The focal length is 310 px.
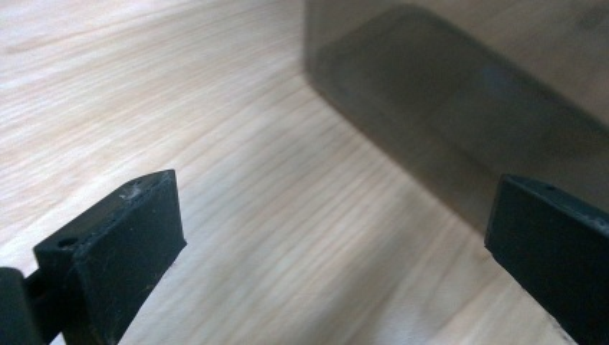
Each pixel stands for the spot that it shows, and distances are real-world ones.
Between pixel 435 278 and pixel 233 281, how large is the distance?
0.083 m

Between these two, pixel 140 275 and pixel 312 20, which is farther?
pixel 312 20

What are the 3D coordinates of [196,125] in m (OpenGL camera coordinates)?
(-0.052, 0.023, -0.150)

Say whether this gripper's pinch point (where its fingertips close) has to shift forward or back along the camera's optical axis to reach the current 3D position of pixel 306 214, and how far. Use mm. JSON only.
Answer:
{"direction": "forward", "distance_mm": 23}

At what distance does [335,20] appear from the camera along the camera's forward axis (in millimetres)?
204

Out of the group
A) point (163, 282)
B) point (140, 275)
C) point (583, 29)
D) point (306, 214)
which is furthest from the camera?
point (583, 29)

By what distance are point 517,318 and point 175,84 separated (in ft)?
0.622

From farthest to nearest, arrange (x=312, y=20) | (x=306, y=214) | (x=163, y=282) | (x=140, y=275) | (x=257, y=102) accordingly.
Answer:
1. (x=312, y=20)
2. (x=257, y=102)
3. (x=306, y=214)
4. (x=163, y=282)
5. (x=140, y=275)

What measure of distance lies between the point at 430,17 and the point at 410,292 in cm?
18.9

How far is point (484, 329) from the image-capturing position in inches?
4.83

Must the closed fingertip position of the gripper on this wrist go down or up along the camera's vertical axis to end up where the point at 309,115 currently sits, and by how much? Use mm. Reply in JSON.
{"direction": "up", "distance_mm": 37}

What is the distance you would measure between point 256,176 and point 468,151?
0.112 metres

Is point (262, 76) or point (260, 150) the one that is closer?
point (260, 150)

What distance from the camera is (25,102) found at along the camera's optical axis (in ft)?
0.472

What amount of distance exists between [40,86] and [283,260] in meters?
0.144

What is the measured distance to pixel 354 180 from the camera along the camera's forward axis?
14.7 cm

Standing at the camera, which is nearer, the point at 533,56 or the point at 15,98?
the point at 15,98

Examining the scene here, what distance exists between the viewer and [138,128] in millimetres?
145

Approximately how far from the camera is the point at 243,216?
0.132m

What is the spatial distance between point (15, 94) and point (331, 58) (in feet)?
0.524

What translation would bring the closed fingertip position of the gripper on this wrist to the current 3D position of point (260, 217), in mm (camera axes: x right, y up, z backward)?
(-28, -12, -19)

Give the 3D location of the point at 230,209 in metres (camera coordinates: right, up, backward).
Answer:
(-0.032, -0.015, -0.133)

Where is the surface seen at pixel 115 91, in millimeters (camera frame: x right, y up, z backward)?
(-94, 41, -154)

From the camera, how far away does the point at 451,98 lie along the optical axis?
182 mm

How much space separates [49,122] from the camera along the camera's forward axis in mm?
141

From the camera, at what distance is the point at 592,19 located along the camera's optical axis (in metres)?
0.248

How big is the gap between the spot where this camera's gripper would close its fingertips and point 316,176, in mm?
33
